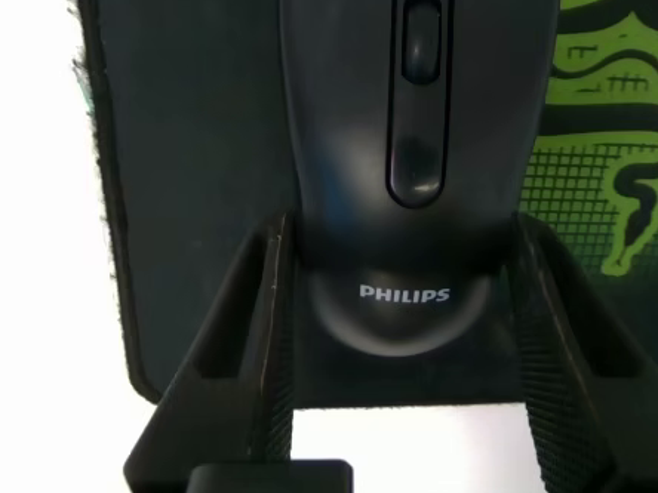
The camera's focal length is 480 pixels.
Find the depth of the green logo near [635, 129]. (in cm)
13.6
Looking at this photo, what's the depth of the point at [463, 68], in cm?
8.8
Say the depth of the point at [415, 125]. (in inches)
3.6
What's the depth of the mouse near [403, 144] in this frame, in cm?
9.4
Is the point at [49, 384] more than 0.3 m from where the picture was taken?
no
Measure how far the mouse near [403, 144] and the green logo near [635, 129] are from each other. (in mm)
88
